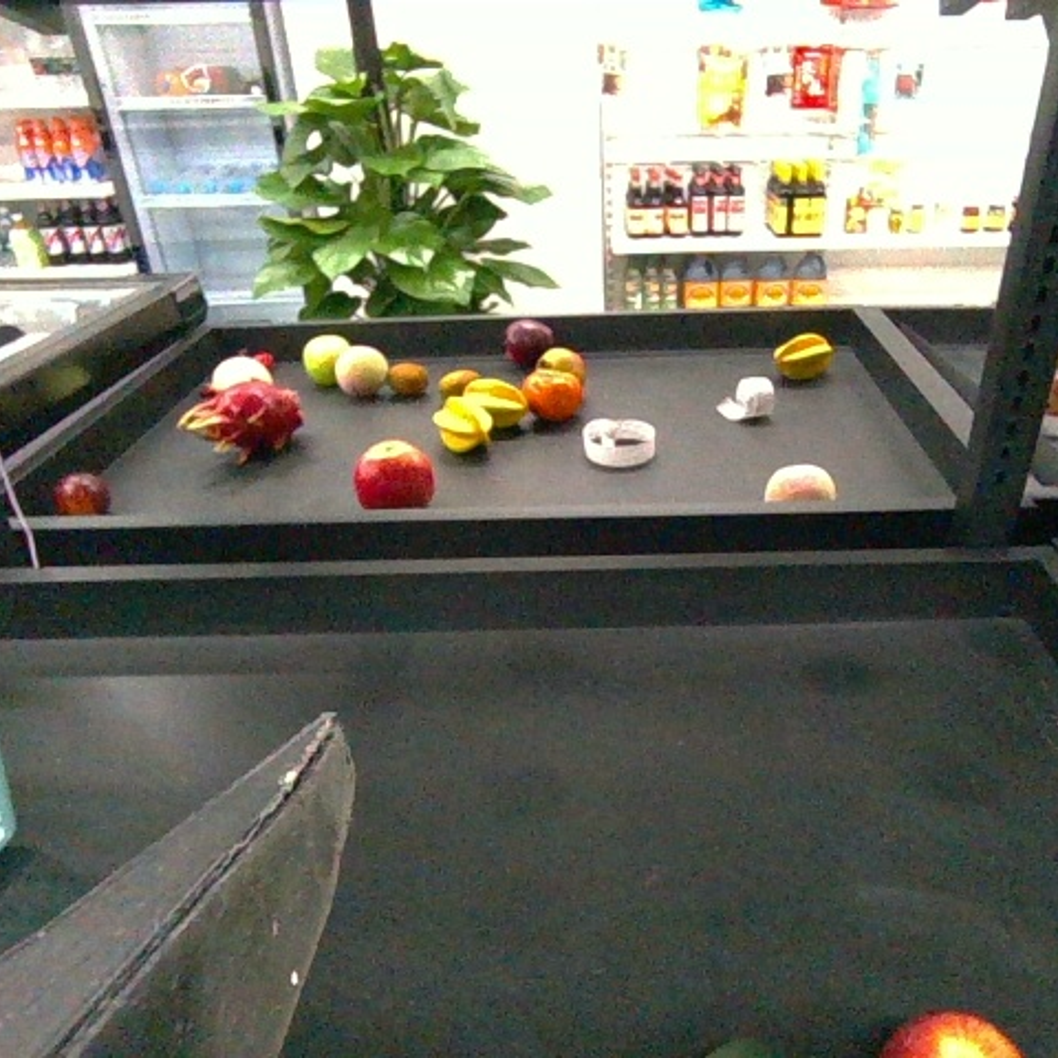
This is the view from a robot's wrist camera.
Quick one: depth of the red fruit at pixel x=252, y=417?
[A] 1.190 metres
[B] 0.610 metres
[A] 1.190 metres
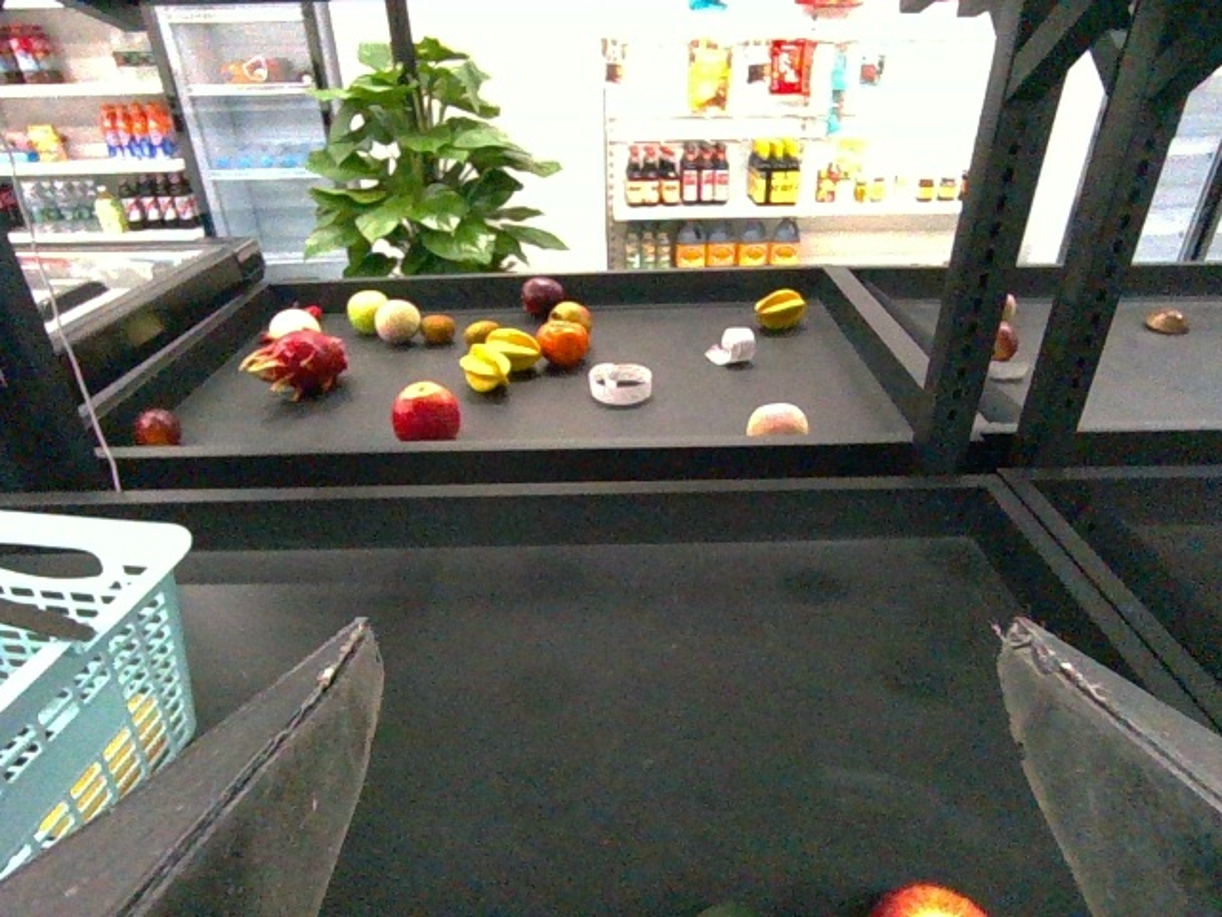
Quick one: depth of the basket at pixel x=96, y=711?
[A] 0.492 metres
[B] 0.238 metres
[A] 0.492 metres
